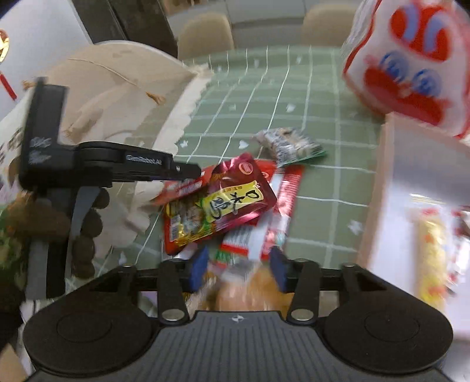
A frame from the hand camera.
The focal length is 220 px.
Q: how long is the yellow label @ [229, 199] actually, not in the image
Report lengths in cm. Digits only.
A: 5.8
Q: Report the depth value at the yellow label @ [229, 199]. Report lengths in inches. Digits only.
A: 8.3
